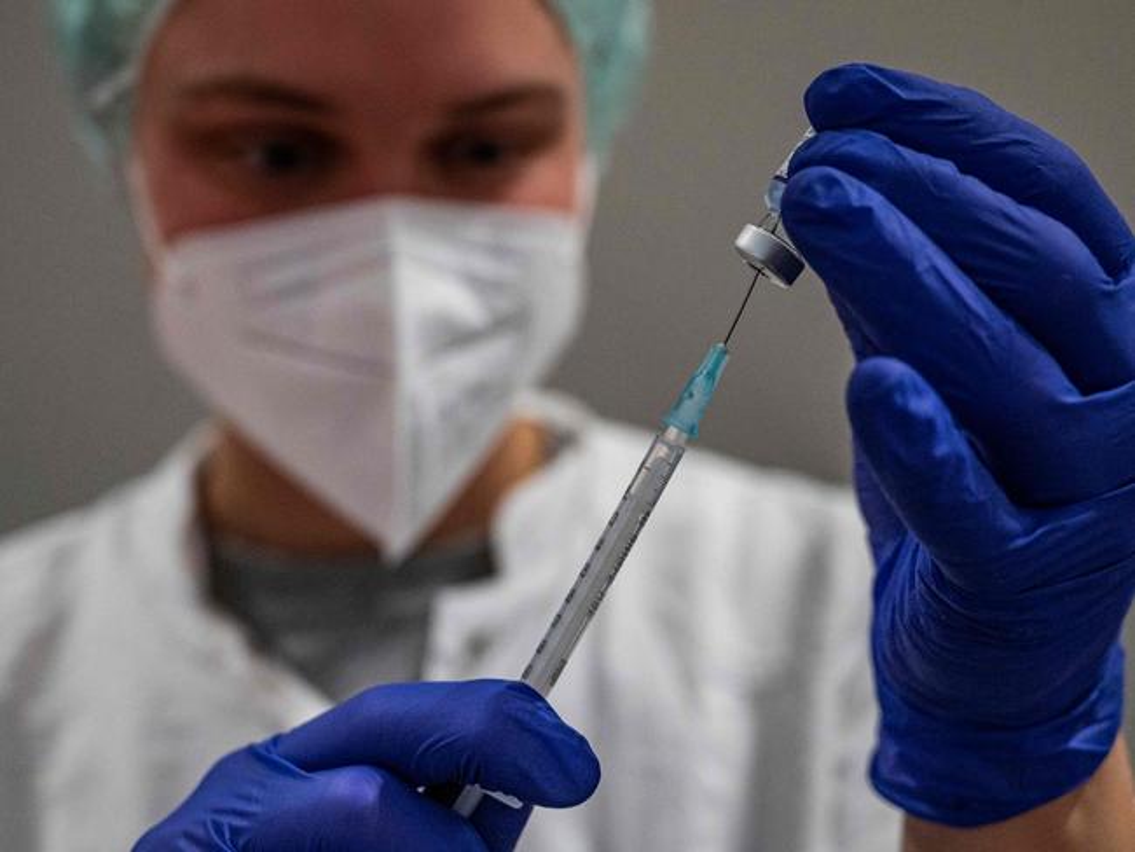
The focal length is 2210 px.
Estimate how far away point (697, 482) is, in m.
0.711
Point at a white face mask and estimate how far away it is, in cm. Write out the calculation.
Pixel: (372, 343)
Edge pixels: (166, 357), (575, 325)
Size in pixels = sqrt((575 - 166)^2 + (357 - 325)^2) = 410 px
True size ≈ 11.7 cm
Distance = focal length * true size / size in pixels = 2210 * 11.7 / 410 = 63.1 cm
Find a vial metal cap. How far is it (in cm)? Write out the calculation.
Pixel: (770, 255)
Edge pixels: (741, 233), (798, 276)
Size in pixels = sqrt((798 - 741)^2 + (276 - 233)^2) = 71 px
True size ≈ 1.4 cm
Distance = focal length * true size / size in pixels = 2210 * 1.4 / 71 = 43.6 cm
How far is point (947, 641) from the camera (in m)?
0.427
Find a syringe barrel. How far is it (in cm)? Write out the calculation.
Pixel: (605, 559)
Edge pixels: (535, 688), (678, 430)
Size in pixels = sqrt((678 - 535)^2 + (688 - 430)^2) = 295 px
True size ≈ 5.9 cm
Distance = focal length * true size / size in pixels = 2210 * 5.9 / 295 = 44.2 cm
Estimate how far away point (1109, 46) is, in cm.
49.7
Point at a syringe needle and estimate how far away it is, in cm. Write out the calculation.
Pixel: (742, 308)
Edge pixels: (723, 344), (760, 269)
Size in pixels = sqrt((760 - 723)^2 + (344 - 269)^2) = 84 px
True size ≈ 1.6 cm
Distance = focal length * true size / size in pixels = 2210 * 1.6 / 84 = 42.1 cm
